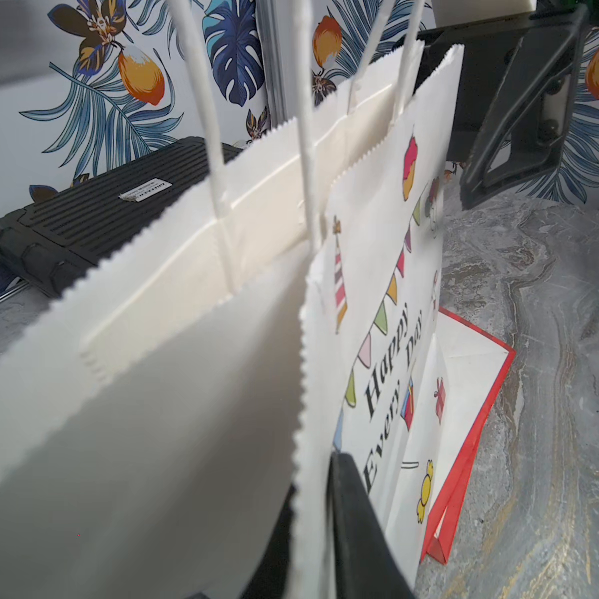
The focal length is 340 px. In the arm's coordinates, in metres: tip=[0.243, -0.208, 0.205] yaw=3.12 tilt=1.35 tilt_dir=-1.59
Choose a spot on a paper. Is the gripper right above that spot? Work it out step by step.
Paper: pixel (381, 322)
Spot straight below the gripper: (329, 472)
Error right in the picture ≈ 0.020 m
Error up in the picture ≈ 0.046 m
Picture right, in the arm's axes = (cos(yaw), sin(yaw)) = (cos(3.12), sin(3.12)) = (-1.000, 0.022)
Picture up, in the arm's axes = (-sin(yaw), cos(yaw)) = (-0.022, -1.000)
Move = error right × picture right + error up × picture up = 0.020 × (-1.000, 0.022) + 0.046 × (-0.022, -1.000) = (-0.021, -0.046) m
New position = tip + move = (0.243, -0.208) + (-0.021, -0.046) = (0.222, -0.254) m
Length of the move = √((-0.021)² + (-0.046)²) = 0.051 m
Lined up (within 0.02 m)? 0.051 ≥ 0.02, so no
